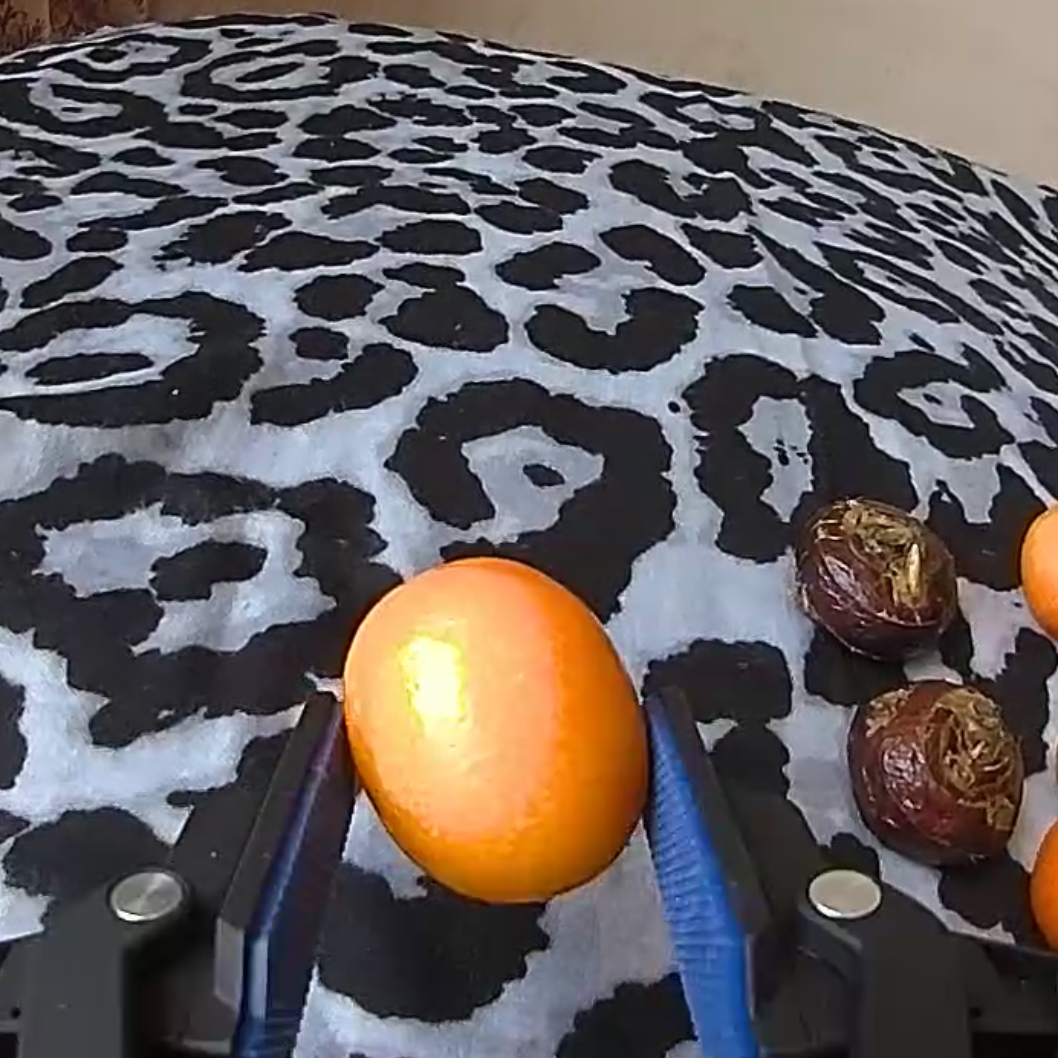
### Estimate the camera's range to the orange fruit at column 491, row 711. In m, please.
0.10

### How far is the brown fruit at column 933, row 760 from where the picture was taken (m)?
0.16

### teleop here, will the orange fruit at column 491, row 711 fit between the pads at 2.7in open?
yes

